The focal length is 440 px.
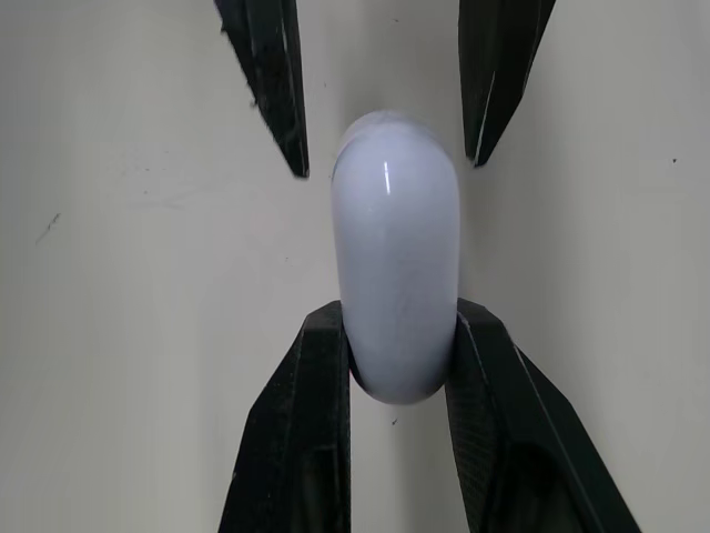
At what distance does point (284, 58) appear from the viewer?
0.08 m

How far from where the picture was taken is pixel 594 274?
0.581 ft

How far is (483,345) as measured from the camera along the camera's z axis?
2.77 inches

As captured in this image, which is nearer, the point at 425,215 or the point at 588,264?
the point at 425,215

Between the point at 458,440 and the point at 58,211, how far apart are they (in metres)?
0.19

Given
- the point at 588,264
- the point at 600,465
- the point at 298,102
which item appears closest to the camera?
the point at 600,465

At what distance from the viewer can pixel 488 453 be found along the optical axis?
63 millimetres

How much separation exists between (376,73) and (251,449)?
166 mm

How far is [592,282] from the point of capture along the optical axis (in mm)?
177

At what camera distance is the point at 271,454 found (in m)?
0.06

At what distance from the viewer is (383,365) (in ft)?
0.24

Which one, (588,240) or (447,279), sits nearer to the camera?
(447,279)

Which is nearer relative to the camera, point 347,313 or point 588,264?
point 347,313

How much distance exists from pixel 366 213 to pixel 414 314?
0.059 ft

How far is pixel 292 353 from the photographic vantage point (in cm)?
7.2

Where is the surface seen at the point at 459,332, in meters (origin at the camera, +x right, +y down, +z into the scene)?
(0.019, 0.011, 0.078)

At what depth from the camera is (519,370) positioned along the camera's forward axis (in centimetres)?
6.6

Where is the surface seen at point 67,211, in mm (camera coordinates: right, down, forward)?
(-123, -25, 183)

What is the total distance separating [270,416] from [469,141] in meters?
0.07

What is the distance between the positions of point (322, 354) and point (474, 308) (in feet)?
0.10

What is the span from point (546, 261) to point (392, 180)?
13.3 cm

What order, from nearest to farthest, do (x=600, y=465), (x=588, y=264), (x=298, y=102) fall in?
(x=600, y=465) < (x=298, y=102) < (x=588, y=264)

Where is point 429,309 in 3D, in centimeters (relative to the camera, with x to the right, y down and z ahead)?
(1.2, 0.6, 7.1)
